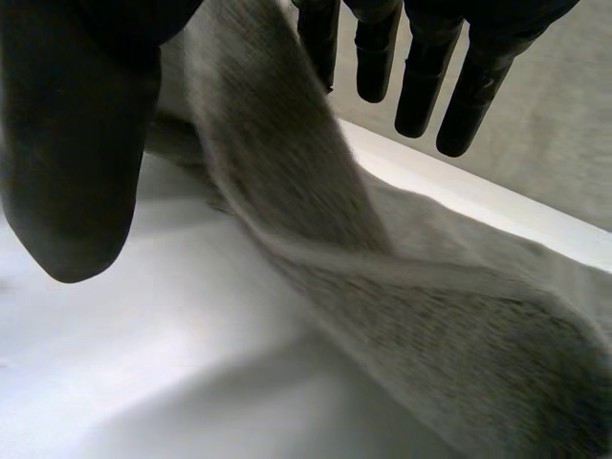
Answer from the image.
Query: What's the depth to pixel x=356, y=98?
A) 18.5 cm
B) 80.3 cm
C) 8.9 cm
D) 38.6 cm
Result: B
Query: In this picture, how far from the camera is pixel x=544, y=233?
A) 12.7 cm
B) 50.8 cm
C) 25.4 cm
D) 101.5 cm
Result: B
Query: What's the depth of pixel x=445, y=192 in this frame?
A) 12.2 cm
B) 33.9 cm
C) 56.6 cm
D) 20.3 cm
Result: C
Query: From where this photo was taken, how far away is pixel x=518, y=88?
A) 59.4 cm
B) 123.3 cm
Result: A
